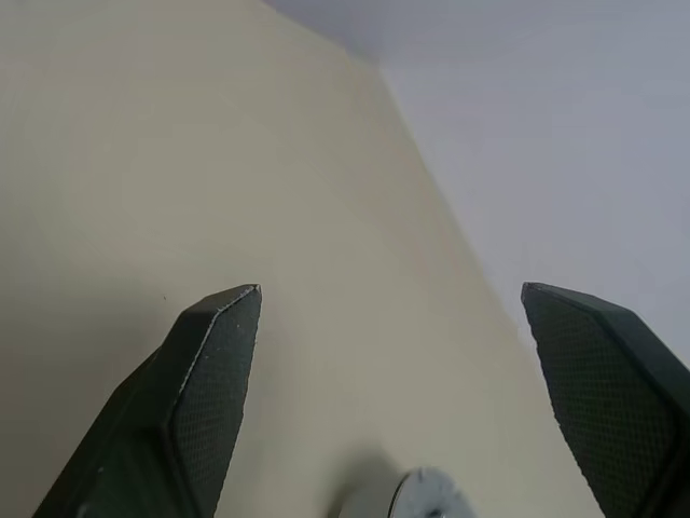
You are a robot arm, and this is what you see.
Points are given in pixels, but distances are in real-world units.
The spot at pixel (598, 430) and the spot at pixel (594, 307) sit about 2 cm from each other.
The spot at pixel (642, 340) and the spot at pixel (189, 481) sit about 7 cm from each other.
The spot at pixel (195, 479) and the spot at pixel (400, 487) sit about 12 cm from each other.
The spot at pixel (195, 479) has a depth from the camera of 6 cm.
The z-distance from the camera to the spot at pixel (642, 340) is 7 cm.
